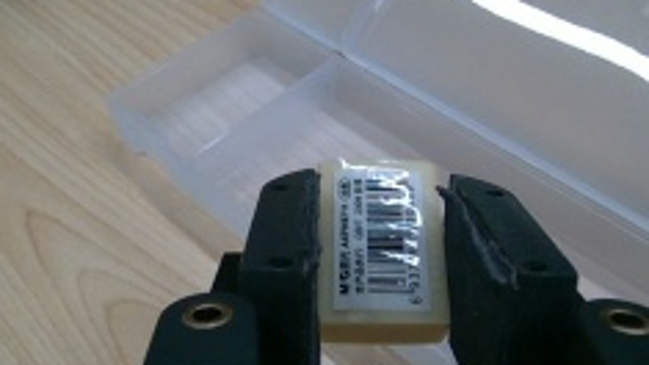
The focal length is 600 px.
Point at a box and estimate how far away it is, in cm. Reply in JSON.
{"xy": [470, 37], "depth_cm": 19.9}
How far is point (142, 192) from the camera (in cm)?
19.8
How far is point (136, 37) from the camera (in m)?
0.249
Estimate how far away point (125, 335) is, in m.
0.166
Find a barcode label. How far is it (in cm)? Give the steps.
Pixel: (379, 266)
Opposite edges: (335, 237), (423, 237)
Apparent size = 423 − 335 = 88 px
Actual size ≈ 1.5 cm
Depth = focal length × actual size ÷ apparent size = 600 × 1.5 ÷ 88 = 10.2 cm
